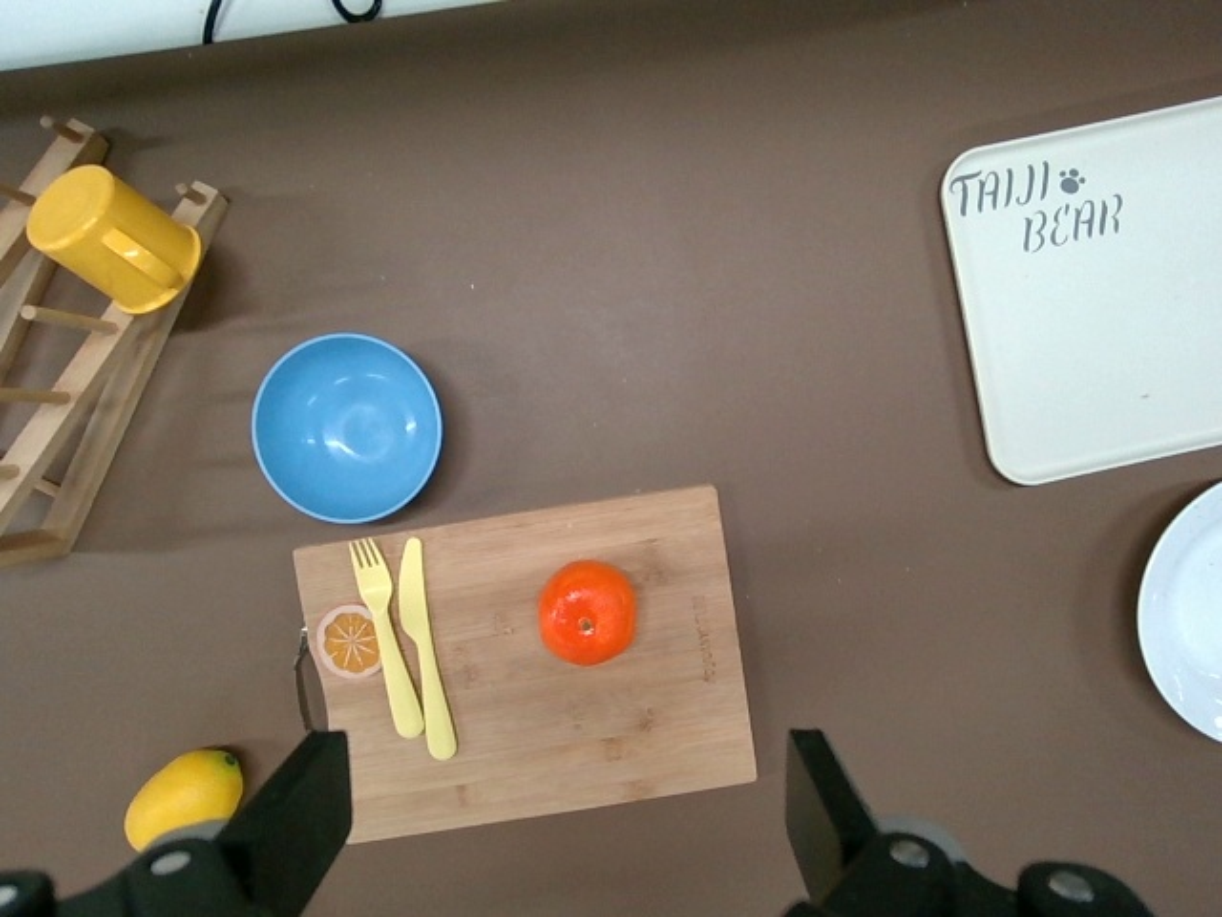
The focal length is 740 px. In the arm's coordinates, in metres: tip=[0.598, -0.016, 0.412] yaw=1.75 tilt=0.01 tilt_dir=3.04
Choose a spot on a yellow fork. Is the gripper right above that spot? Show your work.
Yellow fork: pixel (371, 568)
Going straight down, the gripper lands at: (602, 508)
Offset right in the image ≈ -0.178 m
Offset up in the image ≈ -0.043 m
Image right, in the arm's axes = (cos(yaw), sin(yaw)) = (cos(1.75), sin(1.75)) = (-0.178, 0.984)
Image up, in the arm's axes = (-sin(yaw), cos(yaw)) = (-0.984, -0.178)
Move = offset right × image right + offset up × image up = -0.178 × (-0.178, 0.984) + (-0.043) × (-0.984, -0.178) = (0.074, -0.167) m
Goal = tip + move = (0.598, -0.016) + (0.074, -0.167) = (0.672, -0.183) m
Length of the move = √(0.074² + (-0.167)²) = 0.183 m
Lined up (within 0.02 m)? 0.183 ≥ 0.02, so no
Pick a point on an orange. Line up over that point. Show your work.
Orange: pixel (587, 602)
Going straight down, the gripper lands at: (602, 508)
Offset right in the image ≈ -0.011 m
Offset up in the image ≈ -0.058 m
Image right, in the arm's axes = (cos(yaw), sin(yaw)) = (cos(1.75), sin(1.75)) = (-0.178, 0.984)
Image up, in the arm's axes = (-sin(yaw), cos(yaw)) = (-0.984, -0.178)
Move = offset right × image right + offset up × image up = -0.011 × (-0.178, 0.984) + (-0.058) × (-0.984, -0.178) = (0.059, 0.000) m
Goal = tip + move = (0.598, -0.016) + (0.059, 0.000) = (0.657, -0.016) m
Length of the move = √(0.059² + 0.000²) = 0.059 m
Lined up before the move (within 0.02 m)? 0.059 ≥ 0.02, so no
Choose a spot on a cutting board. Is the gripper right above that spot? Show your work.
Cutting board: pixel (558, 736)
Going straight down, the gripper lands at: (602, 508)
Offset right in the image ≈ -0.037 m
Offset up in the image ≈ -0.178 m
Image right, in the arm's axes = (cos(yaw), sin(yaw)) = (cos(1.75), sin(1.75)) = (-0.178, 0.984)
Image up, in the arm's axes = (-sin(yaw), cos(yaw)) = (-0.984, -0.178)
Move = offset right × image right + offset up × image up = -0.037 × (-0.178, 0.984) + (-0.178) × (-0.984, -0.178) = (0.182, -0.005) m
Goal = tip + move = (0.598, -0.016) + (0.182, -0.005) = (0.780, -0.021) m
Length of the move = √(0.182² + (-0.005)²) = 0.182 m
Lined up (within 0.02 m)? 0.182 ≥ 0.02, so no
